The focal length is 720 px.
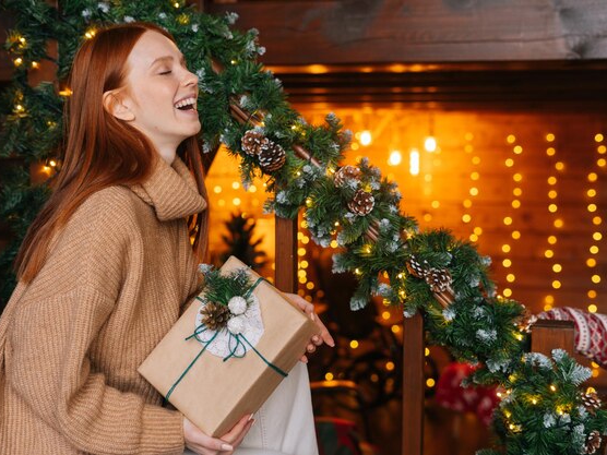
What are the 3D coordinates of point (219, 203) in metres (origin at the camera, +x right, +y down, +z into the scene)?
(-0.62, -0.18, 5.36)

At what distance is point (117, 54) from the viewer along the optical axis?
1.48 m

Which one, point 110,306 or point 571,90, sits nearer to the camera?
point 110,306

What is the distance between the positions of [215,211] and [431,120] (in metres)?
1.72

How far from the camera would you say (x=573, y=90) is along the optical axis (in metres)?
3.53

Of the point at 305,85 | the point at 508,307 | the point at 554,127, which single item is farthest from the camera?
the point at 554,127

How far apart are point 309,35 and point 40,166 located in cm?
99

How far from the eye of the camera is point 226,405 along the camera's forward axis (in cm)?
124

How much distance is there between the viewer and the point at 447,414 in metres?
4.02

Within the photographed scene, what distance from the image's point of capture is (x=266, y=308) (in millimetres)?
1269

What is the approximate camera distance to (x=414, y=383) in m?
1.69

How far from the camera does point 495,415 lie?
1.67 metres

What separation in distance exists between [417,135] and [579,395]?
11.5 ft

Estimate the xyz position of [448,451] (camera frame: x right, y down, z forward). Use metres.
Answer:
(0.72, 1.11, 3.57)

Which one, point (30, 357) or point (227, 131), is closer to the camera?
point (30, 357)

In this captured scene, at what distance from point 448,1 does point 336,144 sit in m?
0.94

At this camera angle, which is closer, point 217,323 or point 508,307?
point 217,323

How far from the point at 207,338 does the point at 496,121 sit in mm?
3822

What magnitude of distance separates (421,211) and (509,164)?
64cm

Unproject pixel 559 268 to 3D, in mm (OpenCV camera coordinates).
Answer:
(1672, 271, 4712)

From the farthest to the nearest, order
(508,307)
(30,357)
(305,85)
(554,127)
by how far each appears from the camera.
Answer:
1. (554,127)
2. (305,85)
3. (508,307)
4. (30,357)

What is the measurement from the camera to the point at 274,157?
167 cm

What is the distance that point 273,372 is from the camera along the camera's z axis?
1.26m
